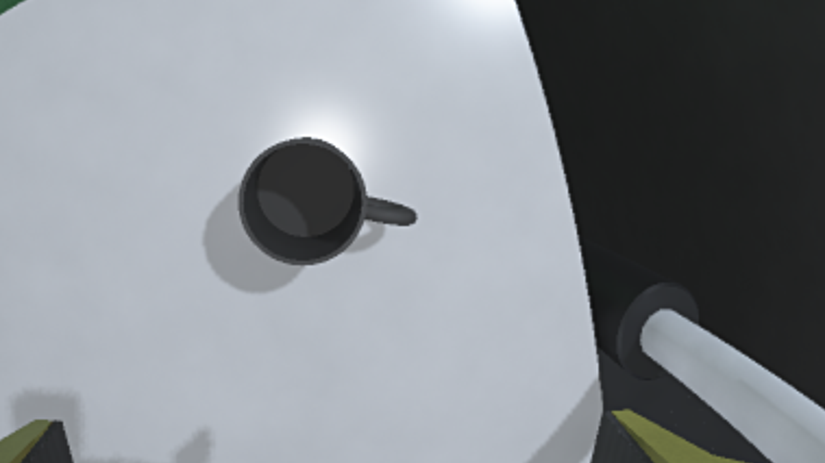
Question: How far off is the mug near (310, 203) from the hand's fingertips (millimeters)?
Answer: 301 millimeters

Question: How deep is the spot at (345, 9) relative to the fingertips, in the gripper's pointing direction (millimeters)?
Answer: 307 millimeters

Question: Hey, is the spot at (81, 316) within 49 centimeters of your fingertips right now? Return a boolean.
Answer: True

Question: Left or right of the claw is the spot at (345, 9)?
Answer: Right

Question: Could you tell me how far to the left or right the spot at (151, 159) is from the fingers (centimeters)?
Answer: Left: 13.0 centimeters

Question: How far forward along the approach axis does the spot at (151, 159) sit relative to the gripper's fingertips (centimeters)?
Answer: 30.3 centimeters

